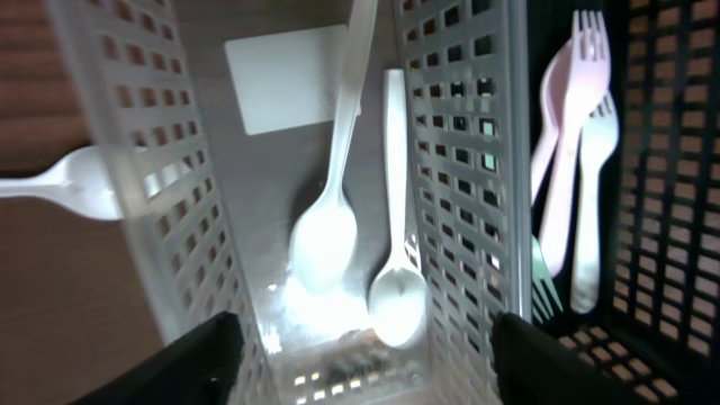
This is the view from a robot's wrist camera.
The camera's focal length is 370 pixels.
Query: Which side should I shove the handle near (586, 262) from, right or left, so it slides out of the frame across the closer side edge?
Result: left
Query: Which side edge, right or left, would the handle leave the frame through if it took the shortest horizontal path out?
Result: right
